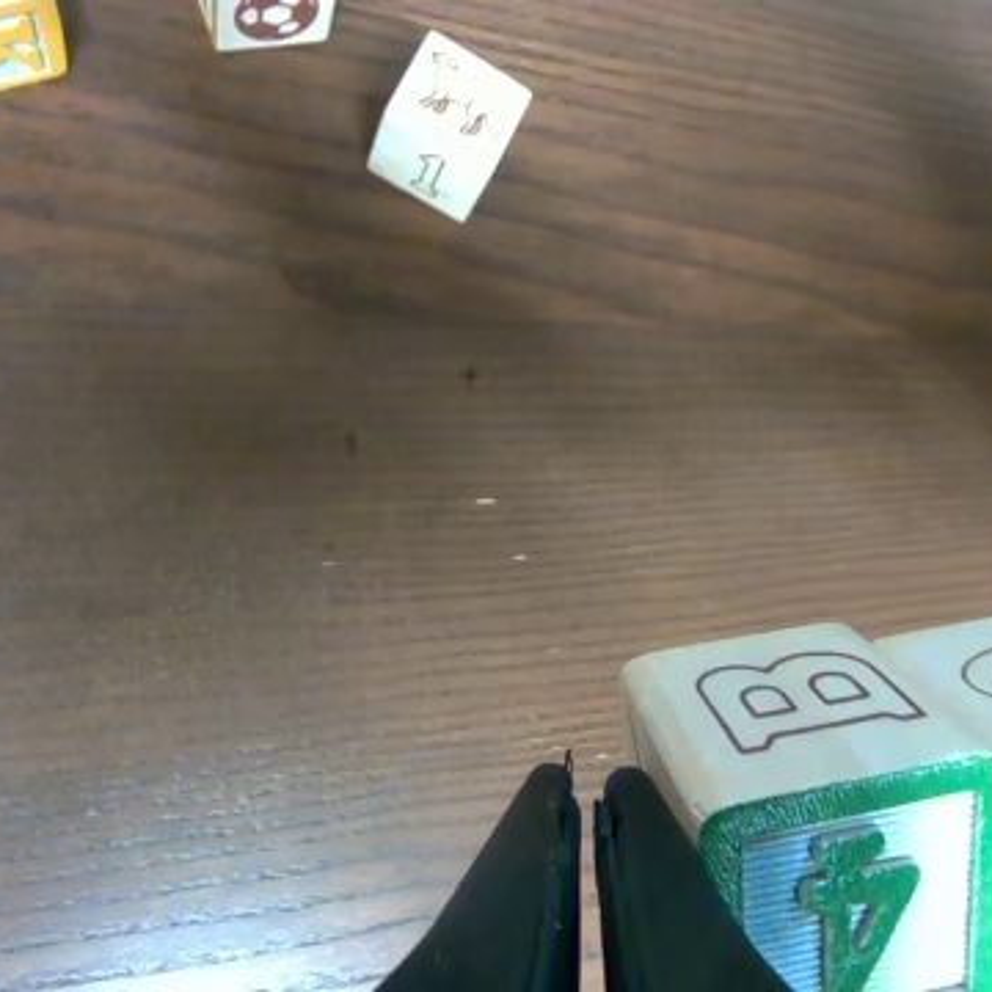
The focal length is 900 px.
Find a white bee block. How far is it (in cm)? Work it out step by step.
Location: (456, 108)
Edges: (409, 194), (483, 62)
Apparent size = sqrt((483 - 409)^2 + (194 - 62)^2) = 151 px
Real size ≈ 3.9 cm
Distance = focal length * real size / apparent size = 900 * 3.9 / 151 = 23.2 cm
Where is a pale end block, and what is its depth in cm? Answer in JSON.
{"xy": [836, 789], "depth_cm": 7.6}
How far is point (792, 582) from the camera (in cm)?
27.7
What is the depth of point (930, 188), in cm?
33.2
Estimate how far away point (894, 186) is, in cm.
32.5
